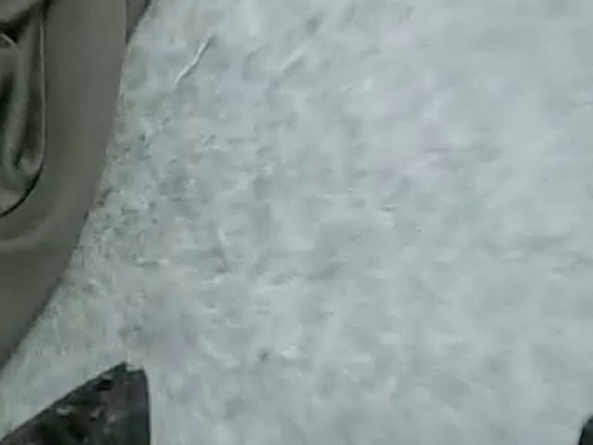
Less than 40 centimeters from the camera: is that where point (x=567, y=301) is?
yes
Point (x=9, y=194) is how far from the camera?
~23.8 centimeters
Does point (x=579, y=194) sit beyond the 70 centimeters mark from the camera?
no
Distance from point (x=356, y=37) to point (x=9, y=194)?
~12.9 centimeters
So how much further back is point (x=384, y=175) than point (x=7, y=264), then?
~4.4 centimeters
